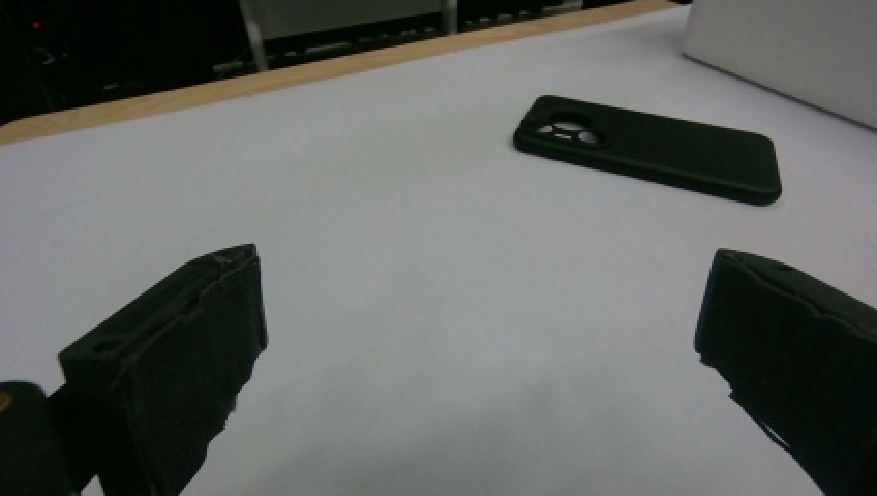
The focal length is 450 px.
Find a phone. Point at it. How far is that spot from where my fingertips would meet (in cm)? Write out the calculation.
Where the fingertips would meet: pixel (476, 278), depth ≈ 11.4 cm
Phone: pixel (648, 147), depth ≈ 29.3 cm
Forward = object depth − fingertip depth = 29.3 − 11.4 = 17.9 cm
Right of the fingertips ≈ 12.8 cm
Down from the fingertips ≈ -7.4 cm
Total distance = √(forward² + right² + down²) = √(17.9² + 12.8² + (-7.4)²) = 23.2 cm
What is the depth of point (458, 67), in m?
0.416
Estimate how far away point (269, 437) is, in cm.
16.6
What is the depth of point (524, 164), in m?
0.297
